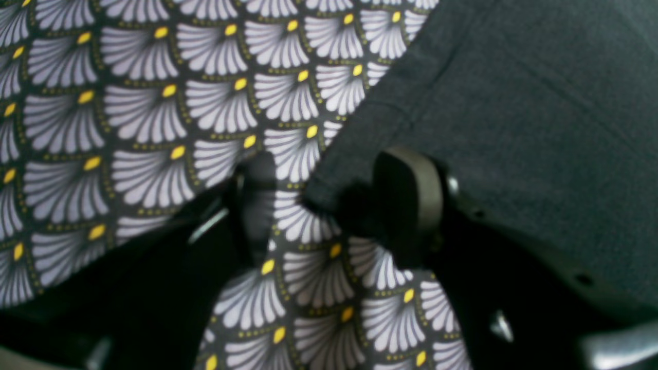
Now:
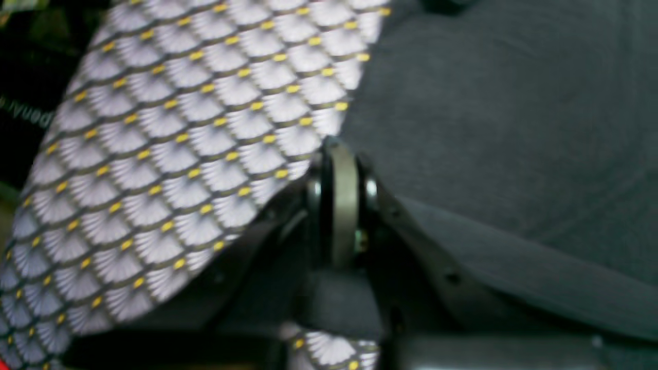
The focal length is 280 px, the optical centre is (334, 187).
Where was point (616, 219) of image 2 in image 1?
out of view
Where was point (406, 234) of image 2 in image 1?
on the gripper
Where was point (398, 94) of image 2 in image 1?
out of view
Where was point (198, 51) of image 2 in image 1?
out of view
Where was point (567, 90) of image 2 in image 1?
out of view
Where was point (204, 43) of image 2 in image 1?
out of view
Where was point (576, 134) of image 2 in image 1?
out of view
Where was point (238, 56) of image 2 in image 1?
out of view
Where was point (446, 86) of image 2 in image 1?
out of view
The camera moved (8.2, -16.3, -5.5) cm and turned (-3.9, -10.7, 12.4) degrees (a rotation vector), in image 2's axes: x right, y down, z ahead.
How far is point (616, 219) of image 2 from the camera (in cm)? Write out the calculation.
Match in image 1: out of view, so can't triangulate
Estimated depth: about 19.5 cm
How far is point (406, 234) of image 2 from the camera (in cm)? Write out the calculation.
Match in image 1: it moves with the camera, so can't triangulate
Estimated depth: about 7.8 cm
